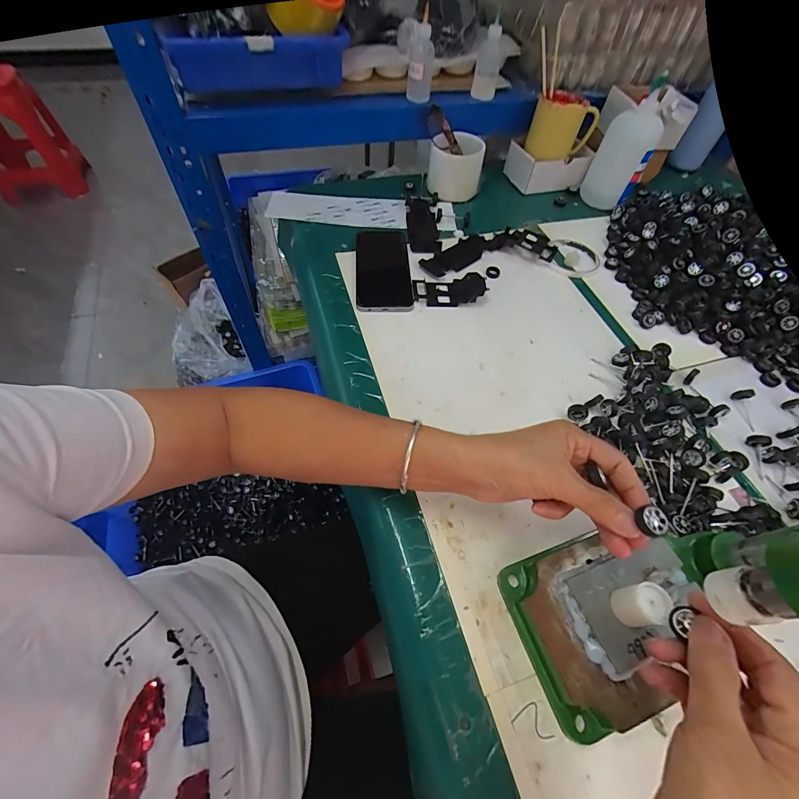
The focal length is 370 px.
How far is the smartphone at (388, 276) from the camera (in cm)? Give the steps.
Edge pixels: (384, 231), (384, 311)
True span across the line of sight ~ 11.1 cm
Apparent span = 311 - 231 = 80 px
Distance from the camera = focal length * true span / apparent span = 370 * 11.1 / 80 = 51.3 cm
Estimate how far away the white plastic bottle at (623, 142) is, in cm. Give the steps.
Edge pixels: (666, 73), (597, 209)
True span across the line of sight ~ 24.4 cm
Apparent span = sqrt((666 - 597)**2 + (209 - 73)**2) = 153 px
Distance from the camera = focal length * true span / apparent span = 370 * 24.4 / 153 = 59.0 cm
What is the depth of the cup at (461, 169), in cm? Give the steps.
Edge pixels: (456, 132), (456, 203)
True span across the line of sight ~ 11.6 cm
Apparent span = 203 - 132 = 71 px
Distance from the camera = focal length * true span / apparent span = 370 * 11.6 / 71 = 60.5 cm
